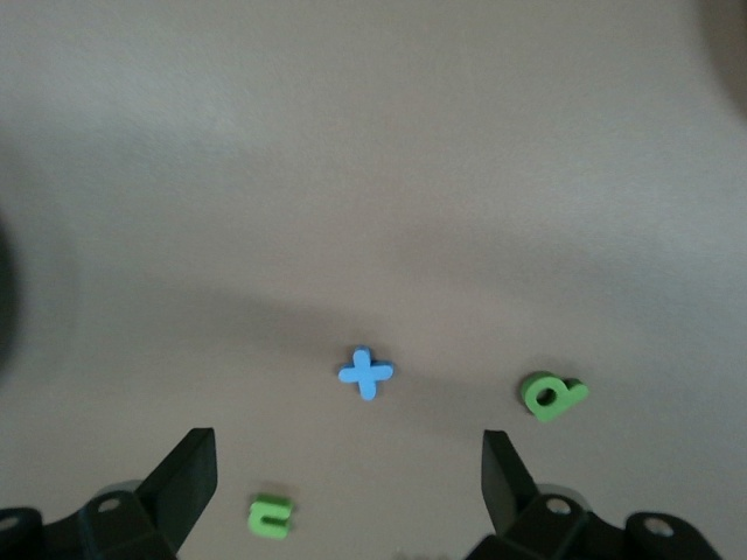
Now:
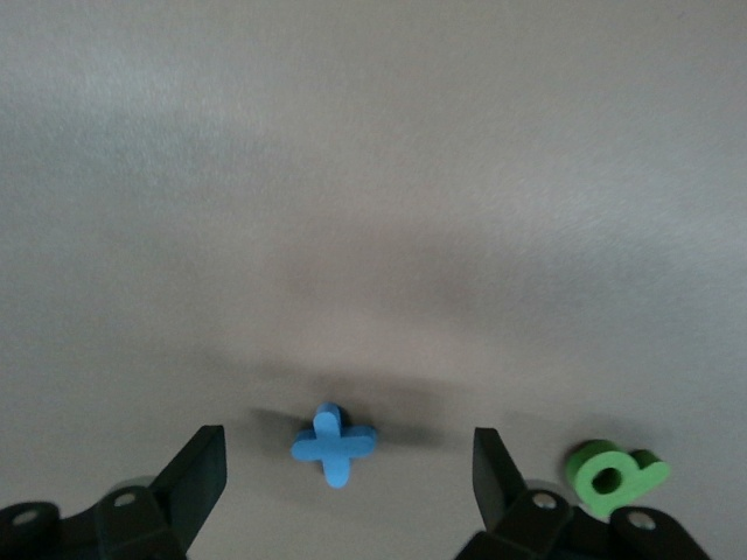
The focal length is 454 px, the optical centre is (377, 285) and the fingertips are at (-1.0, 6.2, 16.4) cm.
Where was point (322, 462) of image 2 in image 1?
[358, 383]
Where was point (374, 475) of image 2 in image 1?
[392, 391]
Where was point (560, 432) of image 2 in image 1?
[517, 365]
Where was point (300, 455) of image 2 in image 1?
[344, 378]
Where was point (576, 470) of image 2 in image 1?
[526, 390]
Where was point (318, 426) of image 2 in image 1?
[356, 359]
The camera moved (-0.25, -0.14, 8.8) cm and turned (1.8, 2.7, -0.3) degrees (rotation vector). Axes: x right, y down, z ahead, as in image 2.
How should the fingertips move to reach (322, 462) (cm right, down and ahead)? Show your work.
Same point in image 1: (358, 383)
Lens distortion: small
Without the rotation = (358, 383) rotated by (-1.8, -2.7, 0.3) degrees = (336, 398)
Disparity in y = 398 − 462 = -64 px
Pixels from centre = 398 − 285 = 113 px
Depth = (focal length × move down − pixels from centre × move ahead) / disparity = (454 × (-0.14) − 113 × 8.8) / (-64) = (-63.56 − 994.4) / (-64) = -1057.96 / (-64) = 16.5 cm
Right of the camera = (x − centre x) × depth / focal length = (322 − 377) × 16.5 / 454 = -2.0 cm
Down from the camera = (y − centre y) × depth / focal length = (462 − 285) × 16.5 / 454 = 6.4 cm
Offset = (right, down, depth) − fingertips = (-2.0, 6.4, 16.5) − (-1.0, 6.2, 16.4) = (-1.0, 0.2, 0.1) cm
If I closed now, would that point be between the fingertips? yes
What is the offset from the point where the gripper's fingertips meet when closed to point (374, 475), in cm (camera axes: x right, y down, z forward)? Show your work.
Same point in image 1: (392, 391)
Lens distortion: small
Without the rotation = (392, 391) rotated by (-1.8, -2.7, 0.3) degrees = (370, 406)
Disparity in y = 406 − 475 = -69 px
Pixels from centre = 406 − 285 = 121 px
Depth = (focal length × move down − pixels from centre × move ahead) / disparity = (454 × (-0.14) − 121 × 8.8) / (-69) = (-63.56 − 1064.8) / (-69) = -1128.36 / (-69) = 16.4 cm
Right of the camera = (x − centre x) × depth / focal length = (374 − 377) × 16.4 / 454 = -0.1 cm
Down from the camera = (y − centre y) × depth / focal length = (475 − 285) × 16.4 / 454 = 6.9 cm
Offset = (right, down, depth) − fingertips = (-0.1, 6.9, 16.4) − (-1.0, 6.2, 16.4) = (0.9, 0.7, 0.0) cm
If I closed now, would that point be between the fingertips? yes
